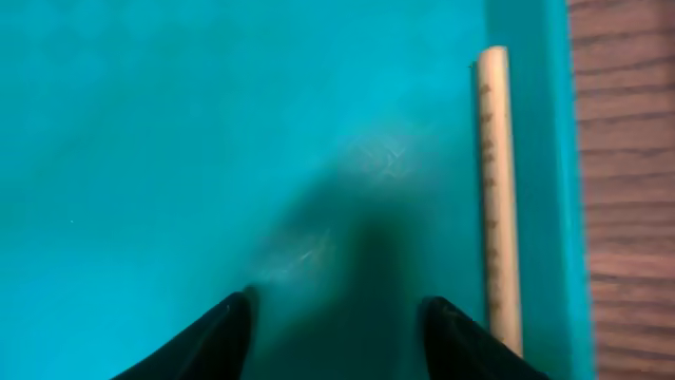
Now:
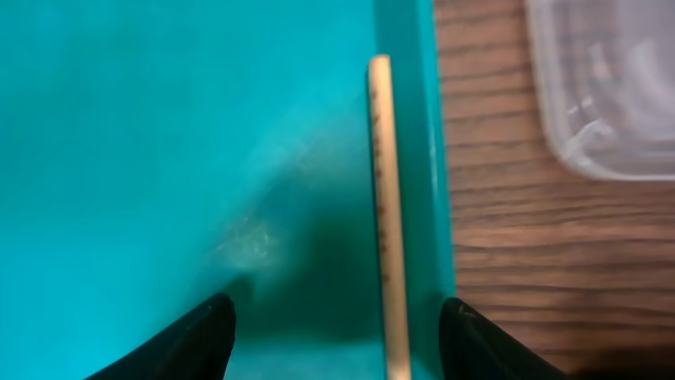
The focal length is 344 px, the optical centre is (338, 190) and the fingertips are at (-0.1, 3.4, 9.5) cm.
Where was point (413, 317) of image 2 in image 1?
[532, 356]
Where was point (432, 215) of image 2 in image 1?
[561, 233]
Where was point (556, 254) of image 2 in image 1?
out of view
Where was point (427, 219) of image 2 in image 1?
[557, 238]
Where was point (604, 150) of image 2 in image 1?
out of view
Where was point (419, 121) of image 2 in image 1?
[543, 122]
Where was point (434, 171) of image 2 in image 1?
[564, 179]
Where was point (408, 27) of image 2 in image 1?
[533, 13]
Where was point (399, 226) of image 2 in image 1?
[515, 244]
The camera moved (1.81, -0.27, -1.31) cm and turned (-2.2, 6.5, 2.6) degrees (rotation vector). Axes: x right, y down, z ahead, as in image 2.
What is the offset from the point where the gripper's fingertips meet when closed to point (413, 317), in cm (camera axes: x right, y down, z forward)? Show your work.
Same point in image 1: (532, 356)
Lens distortion: small
Corrected for the turn = (532, 356) rotated by (2.2, -6.5, -2.6) degrees = (487, 324)
Parallax in x = 487 - 413 = 74 px
Pixels from centre = 487 - 338 = 149 px
Depth = (focal length * move right - pixels from centre * move ahead) / parallax = (344 * 1.81 - 149 * (-1.31)) / 74 = (622.64 - (-195.19)) / 74 = 817.83 / 74 = 11.1 cm
Right of the camera = (x - centre x) * depth / focal length = (413 - 338) * 11.1 / 344 = 2.4 cm
Down from the camera = (y - centre y) * depth / focal length = (317 - 190) * 11.1 / 344 = 4.1 cm
From the fingertips = (right, down, depth) - fingertips = (2.4, 4.1, 11.1) - (-0.1, 3.4, 9.5) = (2.5, 0.7, 1.6) cm
If I closed now, would that point be between the fingertips? maybe
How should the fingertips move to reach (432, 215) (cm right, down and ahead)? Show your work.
Same point in image 1: (561, 233)
Lens distortion: small
Corrected for the turn = (561, 233) rotated by (2.2, -6.5, -2.6) degrees = (510, 209)
Parallax in x = 510 - 432 = 78 px
Pixels from centre = 510 - 338 = 172 px
Depth = (focal length * move right - pixels from centre * move ahead) / parallax = (344 * 1.81 - 172 * (-1.31)) / 78 = (622.64 - (-225.32)) / 78 = 847.96 / 78 = 10.9 cm
Right of the camera = (x - centre x) * depth / focal length = (432 - 338) * 10.9 / 344 = 3.0 cm
Down from the camera = (y - centre y) * depth / focal length = (215 - 190) * 10.9 / 344 = 0.8 cm
From the fingertips = (right, down, depth) - fingertips = (3.0, 0.8, 10.9) - (-0.1, 3.4, 9.5) = (3.1, -2.6, 1.4) cm
If I closed now, would that point be between the fingertips? no
